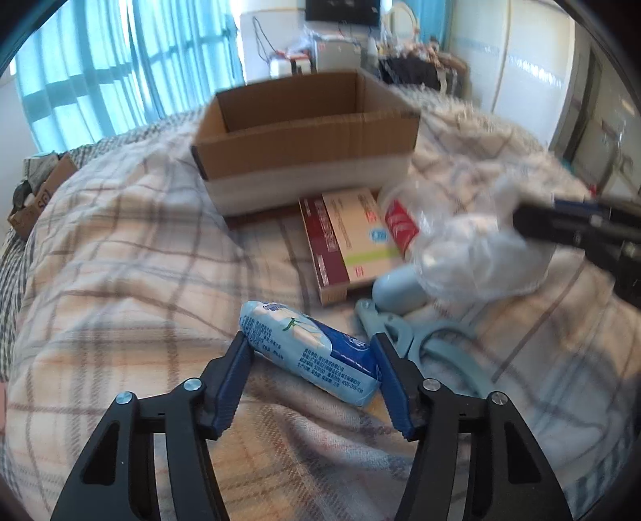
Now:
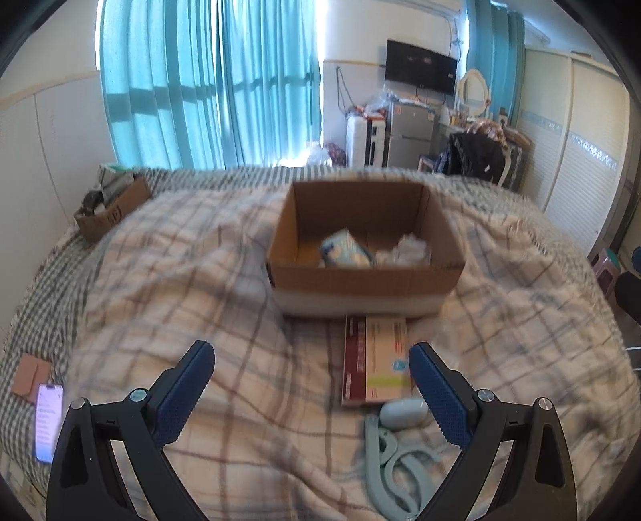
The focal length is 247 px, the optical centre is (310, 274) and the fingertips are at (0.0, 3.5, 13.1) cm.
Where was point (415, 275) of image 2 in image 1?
[367, 127]
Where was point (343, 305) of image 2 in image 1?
[291, 183]
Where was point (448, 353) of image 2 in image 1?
[431, 215]
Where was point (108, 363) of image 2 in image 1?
[33, 326]
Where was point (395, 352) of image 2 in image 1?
[369, 222]
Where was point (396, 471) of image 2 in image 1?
[424, 363]
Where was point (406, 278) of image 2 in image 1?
[358, 132]
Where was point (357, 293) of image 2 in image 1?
[303, 161]
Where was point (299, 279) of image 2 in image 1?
[233, 158]
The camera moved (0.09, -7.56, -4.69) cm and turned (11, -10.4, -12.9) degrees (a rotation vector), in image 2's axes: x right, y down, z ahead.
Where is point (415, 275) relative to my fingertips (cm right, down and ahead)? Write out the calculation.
Same point in image 1: (367, 127)
Lens distortion: too large to triangulate
Estimated depth ~ 23.6 cm
Right of the camera ~ 10.7 cm
Down from the camera ~ 0.1 cm
From the fingertips = (right, down, depth) - fingertips = (10.7, 0.1, 23.6) - (0.0, 3.5, 13.1) = (10.7, -3.4, 10.5) cm
Would closing now pinch that exact spot? no
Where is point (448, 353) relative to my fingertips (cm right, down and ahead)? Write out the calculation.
Same point in image 1: (431, 215)
Lens distortion: too large to triangulate
Estimated depth ~ 22.6 cm
Right of the camera ~ 14.9 cm
Down from the camera ~ 8.5 cm
From the fingertips = (right, down, depth) - fingertips = (14.9, 8.5, 22.6) - (0.0, 3.5, 13.1) = (14.9, 5.0, 9.5) cm
Would closing now pinch that exact spot? no
